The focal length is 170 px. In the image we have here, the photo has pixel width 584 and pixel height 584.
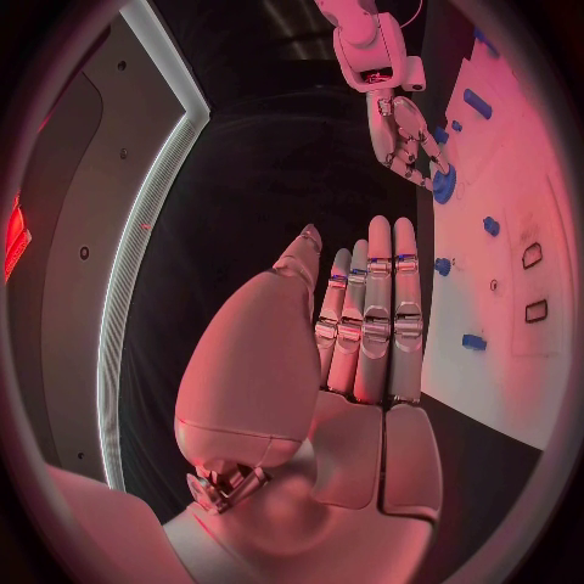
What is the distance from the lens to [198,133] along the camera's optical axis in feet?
3.581

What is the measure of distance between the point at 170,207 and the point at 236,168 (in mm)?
598

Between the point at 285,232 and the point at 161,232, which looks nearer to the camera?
the point at 285,232

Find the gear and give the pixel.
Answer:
[444,185]

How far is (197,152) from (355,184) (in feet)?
4.073

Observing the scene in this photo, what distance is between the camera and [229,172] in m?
0.842

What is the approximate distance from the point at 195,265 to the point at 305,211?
0.603 m

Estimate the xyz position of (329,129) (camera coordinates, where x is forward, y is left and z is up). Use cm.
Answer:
(73.3, -18.6, 71.8)

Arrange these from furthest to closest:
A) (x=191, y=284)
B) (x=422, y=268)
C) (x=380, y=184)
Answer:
1. (x=191, y=284)
2. (x=380, y=184)
3. (x=422, y=268)

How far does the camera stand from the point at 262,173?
769 mm

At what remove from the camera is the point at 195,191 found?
2.963 feet

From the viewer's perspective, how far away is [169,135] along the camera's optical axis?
0.899m

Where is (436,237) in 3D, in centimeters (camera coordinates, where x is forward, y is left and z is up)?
(21.2, -23.7, 7.3)

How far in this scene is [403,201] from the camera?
1.862 ft

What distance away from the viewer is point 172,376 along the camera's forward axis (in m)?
0.692

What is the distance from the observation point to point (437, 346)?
0.180 metres

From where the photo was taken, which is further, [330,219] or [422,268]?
[330,219]

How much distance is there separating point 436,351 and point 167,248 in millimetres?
1283
